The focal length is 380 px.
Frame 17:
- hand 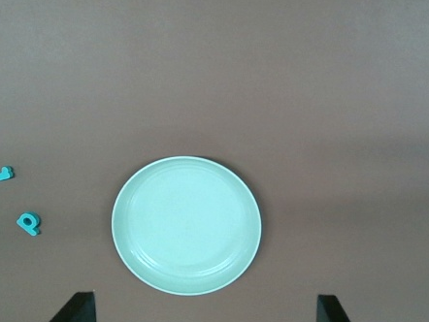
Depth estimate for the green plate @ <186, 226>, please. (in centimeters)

It's about 52.1 centimetres away.

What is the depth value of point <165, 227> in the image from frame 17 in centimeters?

Roughly 52.3 centimetres.

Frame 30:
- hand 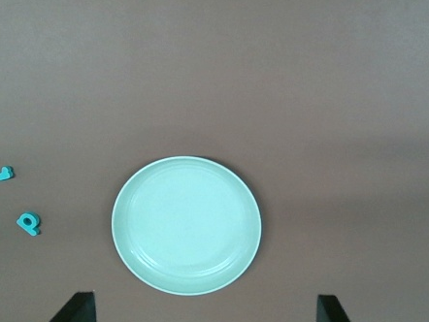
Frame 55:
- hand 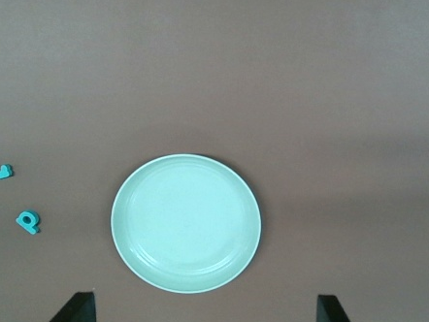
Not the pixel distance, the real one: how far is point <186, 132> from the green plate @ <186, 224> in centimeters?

Just about 12.7 centimetres.

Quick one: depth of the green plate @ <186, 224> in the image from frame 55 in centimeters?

Looks like 52.0 centimetres.

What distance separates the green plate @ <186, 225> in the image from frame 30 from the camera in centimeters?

52.1 centimetres from the camera.

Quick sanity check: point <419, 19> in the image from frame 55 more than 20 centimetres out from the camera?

Yes.

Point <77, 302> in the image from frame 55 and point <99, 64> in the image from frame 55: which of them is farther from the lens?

Point <99, 64> in the image from frame 55.

